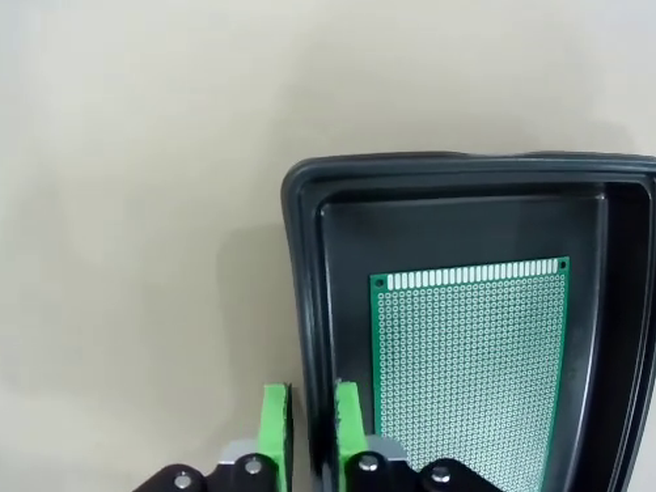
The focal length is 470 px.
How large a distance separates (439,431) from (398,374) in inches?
1.29

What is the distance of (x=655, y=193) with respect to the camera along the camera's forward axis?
14.4cm

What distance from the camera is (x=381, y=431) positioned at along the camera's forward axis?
171 millimetres

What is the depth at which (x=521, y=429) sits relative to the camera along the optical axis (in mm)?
180

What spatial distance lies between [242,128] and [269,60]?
0.97 inches

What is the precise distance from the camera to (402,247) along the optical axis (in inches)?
6.38

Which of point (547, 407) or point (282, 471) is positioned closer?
point (282, 471)

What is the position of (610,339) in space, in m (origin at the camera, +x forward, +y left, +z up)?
(0.167, -0.116, -0.037)

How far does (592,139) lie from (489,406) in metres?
0.12

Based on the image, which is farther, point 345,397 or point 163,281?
point 163,281

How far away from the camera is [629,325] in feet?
0.52

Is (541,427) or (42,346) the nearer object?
(42,346)

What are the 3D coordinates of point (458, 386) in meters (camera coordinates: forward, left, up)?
(0.173, -0.051, -0.054)

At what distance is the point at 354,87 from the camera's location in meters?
0.15

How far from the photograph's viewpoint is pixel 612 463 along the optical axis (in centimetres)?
16.2

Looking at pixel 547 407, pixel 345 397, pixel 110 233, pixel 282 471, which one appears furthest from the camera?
pixel 547 407

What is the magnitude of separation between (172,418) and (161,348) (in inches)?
1.12

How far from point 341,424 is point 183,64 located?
12.3 centimetres

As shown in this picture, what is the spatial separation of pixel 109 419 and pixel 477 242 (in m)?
0.15

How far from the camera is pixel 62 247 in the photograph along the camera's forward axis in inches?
5.85

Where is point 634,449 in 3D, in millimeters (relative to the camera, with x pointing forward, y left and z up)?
(155, -129, -83)

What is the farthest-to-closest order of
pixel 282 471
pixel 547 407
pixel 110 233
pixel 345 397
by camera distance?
pixel 547 407, pixel 110 233, pixel 345 397, pixel 282 471

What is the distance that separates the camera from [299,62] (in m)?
0.15
